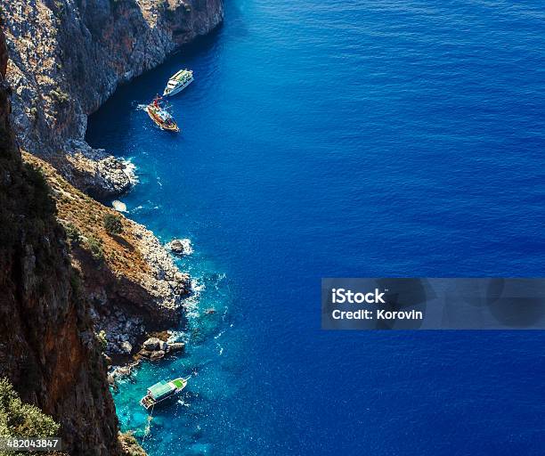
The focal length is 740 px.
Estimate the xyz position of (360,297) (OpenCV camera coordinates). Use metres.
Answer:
(7.76, 6.10, 65.31)

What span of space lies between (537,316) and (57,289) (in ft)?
156

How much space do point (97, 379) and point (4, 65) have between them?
90.8 ft

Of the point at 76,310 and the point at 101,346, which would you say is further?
the point at 101,346

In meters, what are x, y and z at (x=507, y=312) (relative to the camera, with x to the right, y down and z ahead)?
(23.35, 8.37, 73.50)

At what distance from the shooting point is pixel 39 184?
58.8 metres

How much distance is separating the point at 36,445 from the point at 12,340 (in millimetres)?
8753

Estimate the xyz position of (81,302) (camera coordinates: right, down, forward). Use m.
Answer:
(-15.94, 6.21, 61.66)

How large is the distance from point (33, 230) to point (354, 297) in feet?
91.2

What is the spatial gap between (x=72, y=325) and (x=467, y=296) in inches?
1558

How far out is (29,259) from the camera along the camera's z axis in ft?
176

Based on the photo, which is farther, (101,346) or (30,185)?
(101,346)

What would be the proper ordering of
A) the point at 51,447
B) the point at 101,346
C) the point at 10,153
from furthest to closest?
1. the point at 101,346
2. the point at 10,153
3. the point at 51,447

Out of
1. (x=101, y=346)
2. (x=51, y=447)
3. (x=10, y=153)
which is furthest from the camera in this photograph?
(x=101, y=346)

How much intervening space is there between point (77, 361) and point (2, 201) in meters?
14.7

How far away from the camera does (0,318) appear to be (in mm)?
50188

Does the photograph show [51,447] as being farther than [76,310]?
No

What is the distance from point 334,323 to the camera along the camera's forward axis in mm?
79688

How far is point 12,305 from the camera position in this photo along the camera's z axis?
51688 mm

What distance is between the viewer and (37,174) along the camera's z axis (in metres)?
59.5

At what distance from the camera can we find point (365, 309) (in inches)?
2564

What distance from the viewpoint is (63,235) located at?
6112 centimetres

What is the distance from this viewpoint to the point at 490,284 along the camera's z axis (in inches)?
3091
